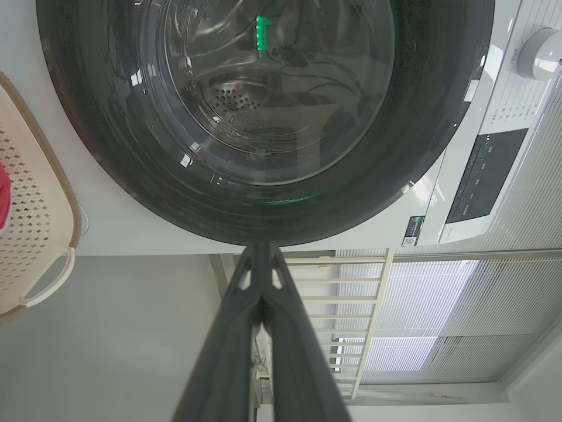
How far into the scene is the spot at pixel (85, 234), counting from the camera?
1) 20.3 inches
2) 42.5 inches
1
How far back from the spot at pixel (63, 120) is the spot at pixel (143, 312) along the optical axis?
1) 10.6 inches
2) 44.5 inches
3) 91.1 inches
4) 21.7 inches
4
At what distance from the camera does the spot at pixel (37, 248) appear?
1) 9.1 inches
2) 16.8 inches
2
